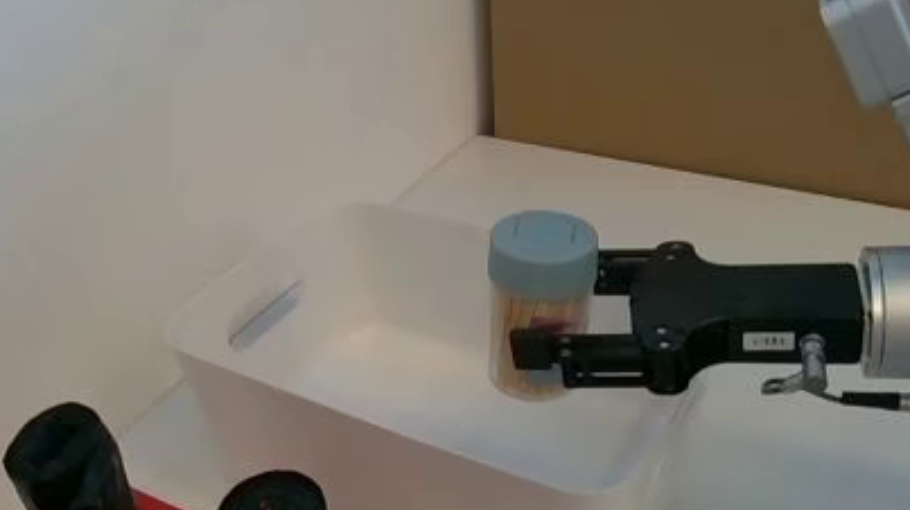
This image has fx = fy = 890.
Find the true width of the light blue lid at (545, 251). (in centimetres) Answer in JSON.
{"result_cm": 4.7}
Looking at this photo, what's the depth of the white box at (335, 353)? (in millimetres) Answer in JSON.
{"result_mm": 678}
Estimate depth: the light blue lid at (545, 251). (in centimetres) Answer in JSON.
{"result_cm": 39.7}
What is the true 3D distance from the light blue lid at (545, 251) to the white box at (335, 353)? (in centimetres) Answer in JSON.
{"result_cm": 31.4}
